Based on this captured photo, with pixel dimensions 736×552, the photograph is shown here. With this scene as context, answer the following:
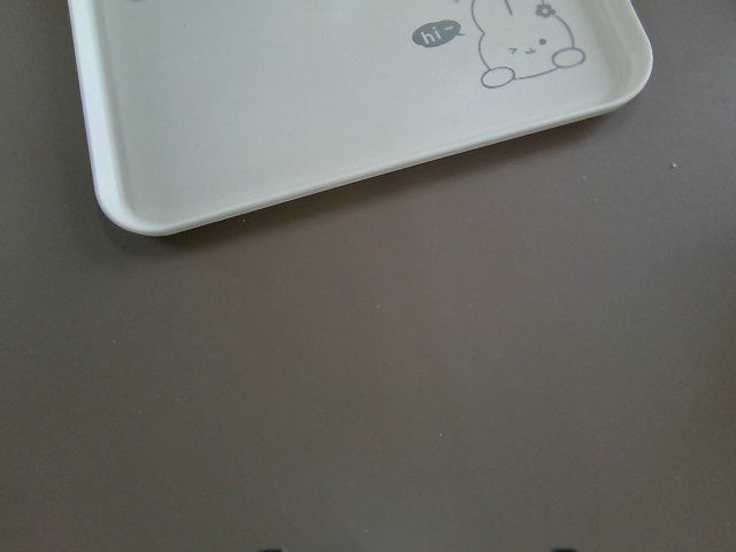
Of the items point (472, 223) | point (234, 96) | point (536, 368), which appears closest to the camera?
point (536, 368)

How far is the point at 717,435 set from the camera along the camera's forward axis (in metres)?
0.247

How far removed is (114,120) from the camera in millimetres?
304

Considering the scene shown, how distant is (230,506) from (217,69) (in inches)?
9.36

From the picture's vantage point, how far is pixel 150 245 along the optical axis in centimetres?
28.7

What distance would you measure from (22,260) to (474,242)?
0.245m

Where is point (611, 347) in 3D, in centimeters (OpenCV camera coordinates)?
(11.8, 3.6, 25.9)

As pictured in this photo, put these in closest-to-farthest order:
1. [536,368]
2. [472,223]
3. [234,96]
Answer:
[536,368]
[472,223]
[234,96]

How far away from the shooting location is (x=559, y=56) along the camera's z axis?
29.7cm

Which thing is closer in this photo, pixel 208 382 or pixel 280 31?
pixel 208 382

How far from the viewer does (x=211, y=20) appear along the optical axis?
0.318 m

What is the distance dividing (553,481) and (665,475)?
0.051 metres

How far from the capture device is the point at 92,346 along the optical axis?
276mm

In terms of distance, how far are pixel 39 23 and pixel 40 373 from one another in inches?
8.54

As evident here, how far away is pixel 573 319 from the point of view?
264 mm

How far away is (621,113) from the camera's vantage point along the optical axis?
28.9cm

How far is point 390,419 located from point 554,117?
0.584 feet

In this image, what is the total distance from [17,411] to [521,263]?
268 millimetres

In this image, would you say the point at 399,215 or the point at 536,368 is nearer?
the point at 536,368

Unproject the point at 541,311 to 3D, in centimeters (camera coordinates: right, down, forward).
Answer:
(8.6, 1.8, 26.6)

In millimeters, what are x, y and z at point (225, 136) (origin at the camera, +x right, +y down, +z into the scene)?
(-80, -78, 299)

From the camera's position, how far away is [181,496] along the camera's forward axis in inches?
10.02

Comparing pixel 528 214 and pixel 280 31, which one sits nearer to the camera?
pixel 528 214
